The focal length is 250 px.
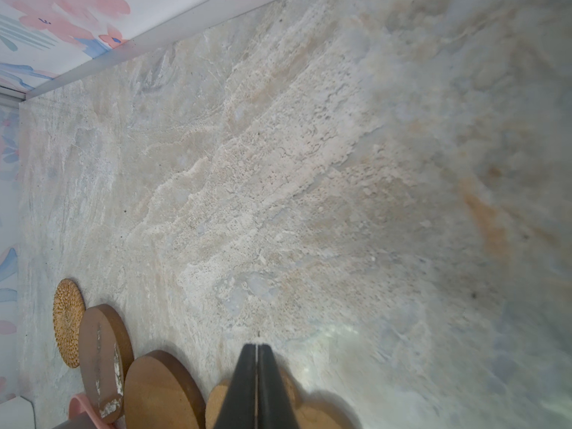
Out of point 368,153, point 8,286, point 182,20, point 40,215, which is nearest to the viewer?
point 368,153

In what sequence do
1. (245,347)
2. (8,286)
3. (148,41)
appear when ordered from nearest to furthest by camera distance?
(245,347), (148,41), (8,286)

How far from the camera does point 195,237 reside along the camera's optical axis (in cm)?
18.2

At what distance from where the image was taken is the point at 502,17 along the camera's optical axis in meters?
0.100

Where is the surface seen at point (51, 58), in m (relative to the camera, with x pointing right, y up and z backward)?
(-0.321, 0.201, -0.308)

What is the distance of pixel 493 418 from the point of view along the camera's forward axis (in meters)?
0.103

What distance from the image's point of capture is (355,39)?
0.407ft

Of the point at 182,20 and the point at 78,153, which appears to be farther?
the point at 78,153

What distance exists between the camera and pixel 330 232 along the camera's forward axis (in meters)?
0.132

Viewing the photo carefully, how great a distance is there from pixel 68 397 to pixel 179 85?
422mm

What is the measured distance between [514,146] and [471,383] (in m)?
0.084

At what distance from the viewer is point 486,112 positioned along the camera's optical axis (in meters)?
0.102

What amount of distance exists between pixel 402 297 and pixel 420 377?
0.101 ft

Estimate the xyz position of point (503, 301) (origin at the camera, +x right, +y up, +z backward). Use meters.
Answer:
(0.077, -0.029, -0.101)

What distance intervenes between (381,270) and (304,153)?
0.220ft

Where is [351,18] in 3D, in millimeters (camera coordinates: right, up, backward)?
(30, 88, -125)

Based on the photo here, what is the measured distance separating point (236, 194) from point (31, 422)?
606mm

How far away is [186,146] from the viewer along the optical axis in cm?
18.6

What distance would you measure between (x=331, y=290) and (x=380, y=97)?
0.292 ft

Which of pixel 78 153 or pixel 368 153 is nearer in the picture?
pixel 368 153

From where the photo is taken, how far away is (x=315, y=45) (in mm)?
133

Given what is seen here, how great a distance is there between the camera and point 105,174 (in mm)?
252

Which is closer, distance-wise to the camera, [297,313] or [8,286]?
[297,313]
